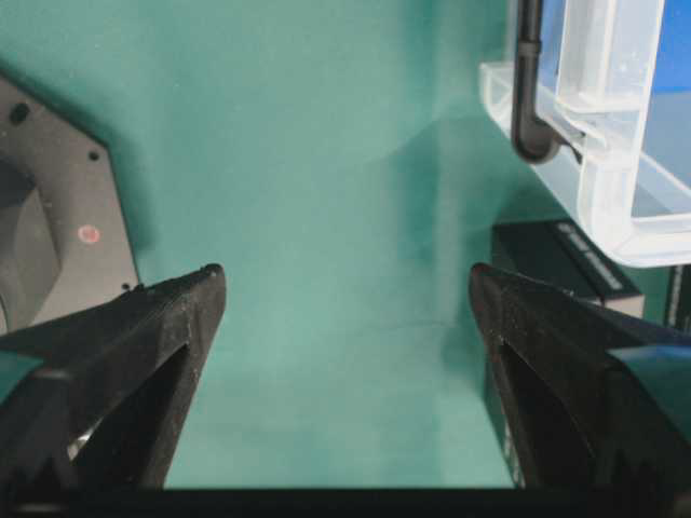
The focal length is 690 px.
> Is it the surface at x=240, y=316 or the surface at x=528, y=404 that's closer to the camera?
The surface at x=528, y=404
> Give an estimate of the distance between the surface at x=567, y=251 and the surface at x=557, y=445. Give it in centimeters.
27 centimetres
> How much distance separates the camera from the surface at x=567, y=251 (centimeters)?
38 centimetres
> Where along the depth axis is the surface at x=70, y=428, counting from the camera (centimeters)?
9 centimetres
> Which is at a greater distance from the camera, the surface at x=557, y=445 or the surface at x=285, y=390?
The surface at x=285, y=390
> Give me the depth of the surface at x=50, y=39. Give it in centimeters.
33 centimetres
